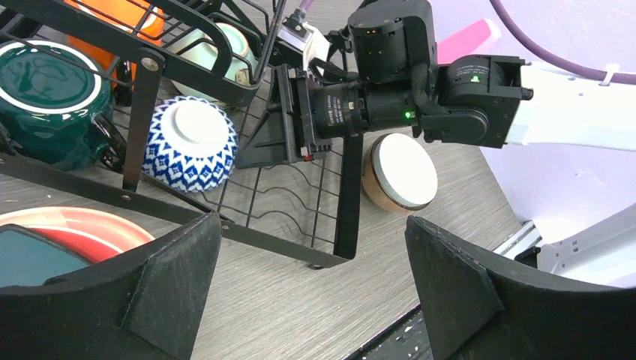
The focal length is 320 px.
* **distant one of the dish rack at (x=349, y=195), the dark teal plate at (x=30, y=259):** dish rack
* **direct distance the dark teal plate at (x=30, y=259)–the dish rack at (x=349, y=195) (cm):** 33.6
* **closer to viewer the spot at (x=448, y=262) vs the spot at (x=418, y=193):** spot at (x=448, y=262)
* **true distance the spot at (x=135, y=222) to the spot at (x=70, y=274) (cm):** 29.8
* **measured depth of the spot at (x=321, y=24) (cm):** 64.5
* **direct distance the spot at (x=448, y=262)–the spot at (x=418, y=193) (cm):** 39.5
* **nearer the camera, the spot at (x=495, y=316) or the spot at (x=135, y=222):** spot at (x=495, y=316)
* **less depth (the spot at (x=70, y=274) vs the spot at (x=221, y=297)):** spot at (x=70, y=274)
